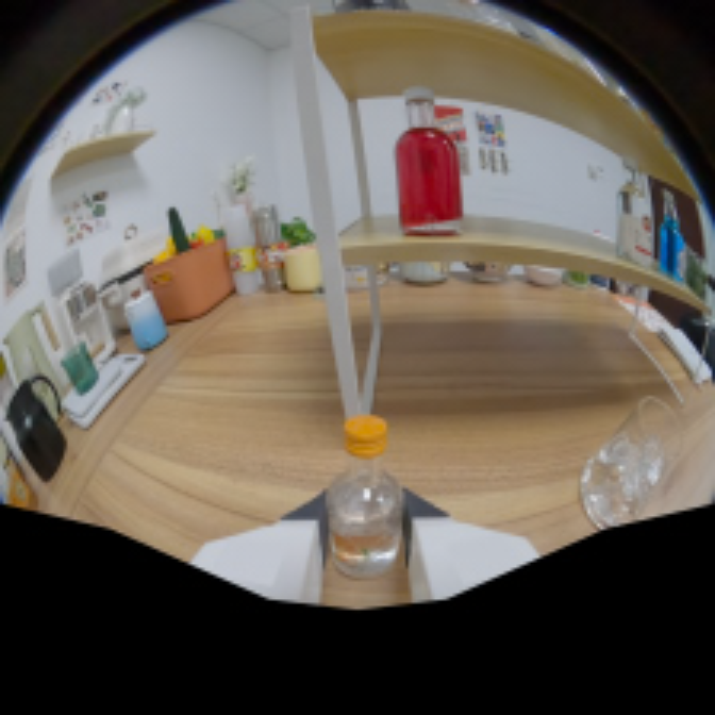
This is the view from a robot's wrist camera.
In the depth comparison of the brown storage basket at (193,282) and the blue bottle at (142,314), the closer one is the blue bottle.
